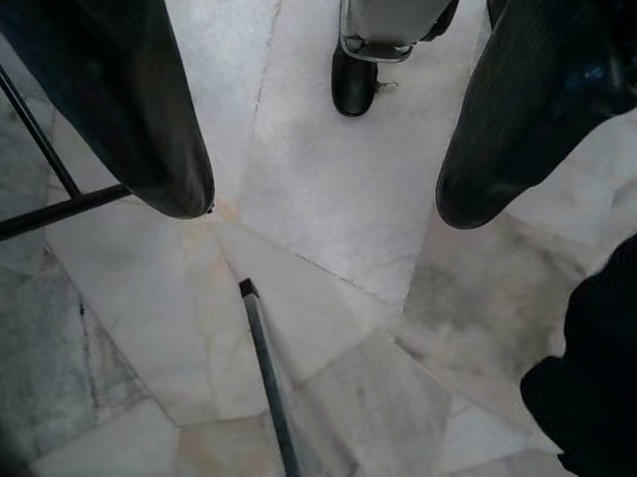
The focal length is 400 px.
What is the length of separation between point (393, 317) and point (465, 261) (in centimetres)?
15.8

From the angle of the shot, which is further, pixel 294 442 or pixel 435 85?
pixel 435 85

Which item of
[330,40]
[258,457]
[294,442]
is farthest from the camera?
[258,457]

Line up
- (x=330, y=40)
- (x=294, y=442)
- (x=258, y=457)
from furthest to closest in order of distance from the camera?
(x=258, y=457)
(x=330, y=40)
(x=294, y=442)

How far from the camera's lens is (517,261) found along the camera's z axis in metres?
0.695

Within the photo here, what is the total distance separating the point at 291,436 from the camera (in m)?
0.473

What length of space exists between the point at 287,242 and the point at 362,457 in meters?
0.435

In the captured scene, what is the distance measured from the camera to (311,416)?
0.729m

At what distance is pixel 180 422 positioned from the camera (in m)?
0.725

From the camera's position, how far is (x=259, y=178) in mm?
655

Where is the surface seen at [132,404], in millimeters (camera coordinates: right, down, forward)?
(-341, 294, 717)

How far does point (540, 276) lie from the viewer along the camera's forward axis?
0.701 m

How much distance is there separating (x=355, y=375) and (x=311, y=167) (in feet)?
1.238

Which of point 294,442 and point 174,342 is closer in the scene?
point 294,442

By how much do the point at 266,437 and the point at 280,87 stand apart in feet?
2.027

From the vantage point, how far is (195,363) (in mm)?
706

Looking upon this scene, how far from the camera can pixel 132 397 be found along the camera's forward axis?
71.5cm

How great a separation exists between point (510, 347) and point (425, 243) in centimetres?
25.3

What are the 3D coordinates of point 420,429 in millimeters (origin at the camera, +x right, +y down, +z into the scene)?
(188, 349, 742)

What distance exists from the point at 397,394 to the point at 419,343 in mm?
105

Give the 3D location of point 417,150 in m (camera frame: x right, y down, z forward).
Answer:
(0.160, -0.154, 0.656)

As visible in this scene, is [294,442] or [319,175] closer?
[294,442]

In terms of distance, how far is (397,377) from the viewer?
0.722 meters
